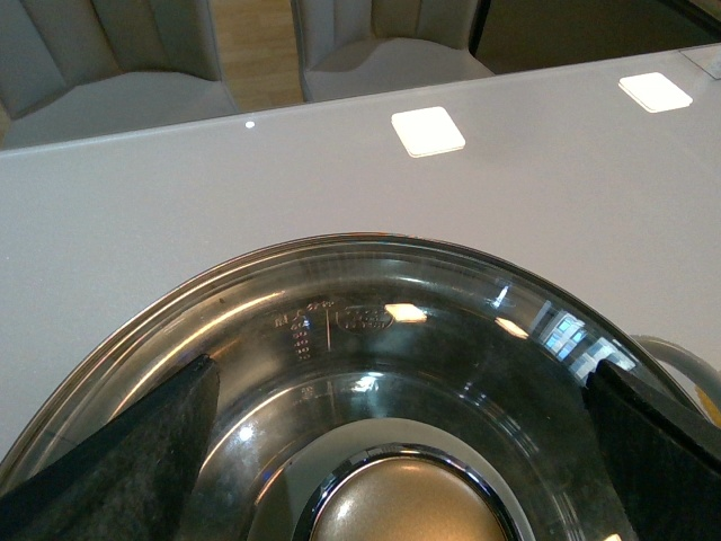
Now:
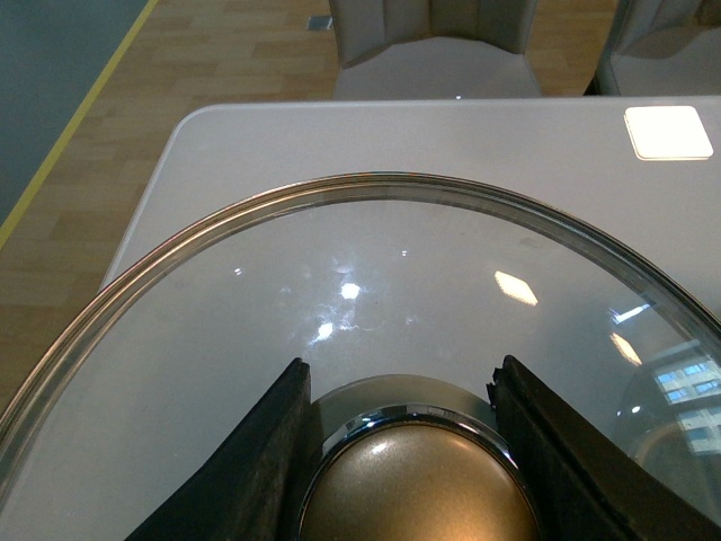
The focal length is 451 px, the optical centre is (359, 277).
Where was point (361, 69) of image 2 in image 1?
[38, 118]
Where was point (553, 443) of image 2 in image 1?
on the gripper
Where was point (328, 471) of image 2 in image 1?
moved
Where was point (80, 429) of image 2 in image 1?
out of view
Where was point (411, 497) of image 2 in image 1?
moved
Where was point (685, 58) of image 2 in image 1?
[369, 68]
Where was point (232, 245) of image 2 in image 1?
out of view
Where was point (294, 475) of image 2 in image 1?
on the gripper
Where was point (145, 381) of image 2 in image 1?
out of view
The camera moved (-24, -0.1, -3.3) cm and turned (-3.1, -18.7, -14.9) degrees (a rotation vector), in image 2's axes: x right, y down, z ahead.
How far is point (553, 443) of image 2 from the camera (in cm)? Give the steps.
In image 1: it moves with the camera, so can't triangulate
Estimated depth: about 7.2 cm
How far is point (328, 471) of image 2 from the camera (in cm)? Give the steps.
In image 1: it moved, so can't triangulate
Estimated depth: about 7.6 cm
